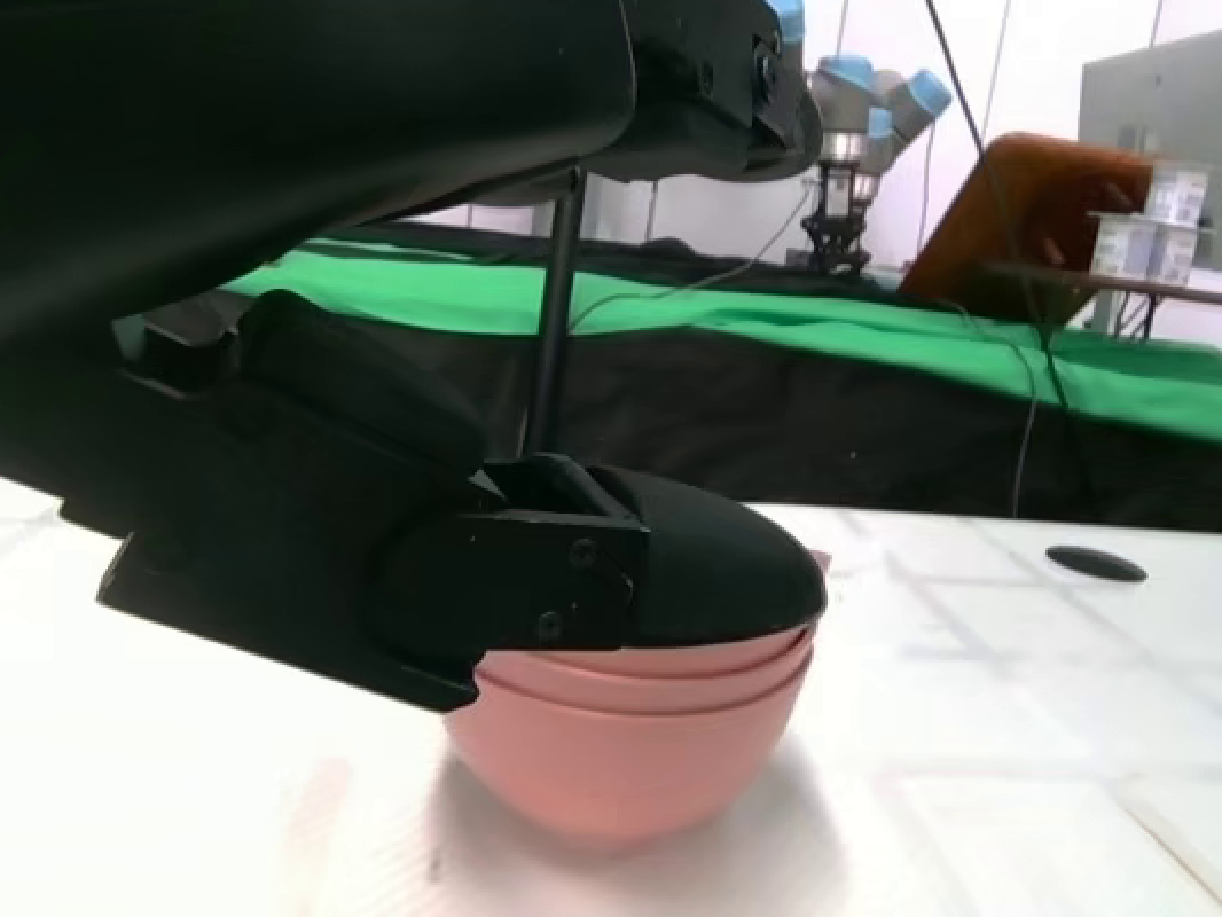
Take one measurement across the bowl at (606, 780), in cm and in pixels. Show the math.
Actual size ≈ 8.4 cm
Edges: (468, 763), (768, 753)
Apparent size = √((768 - 468)² + (763 - 753)²) = 300 px
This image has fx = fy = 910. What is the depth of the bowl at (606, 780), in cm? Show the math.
Distance from the camera = focal length · actual size / apparent size = 910 · 8.4 / 300 = 25.5 cm
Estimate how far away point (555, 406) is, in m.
0.797
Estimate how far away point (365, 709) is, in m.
0.315
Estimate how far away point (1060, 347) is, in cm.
90.9
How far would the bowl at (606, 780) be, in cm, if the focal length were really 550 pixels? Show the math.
Distance from the camera = focal length · actual size / apparent size = 550 · 8.4 / 300 = 15.4 cm
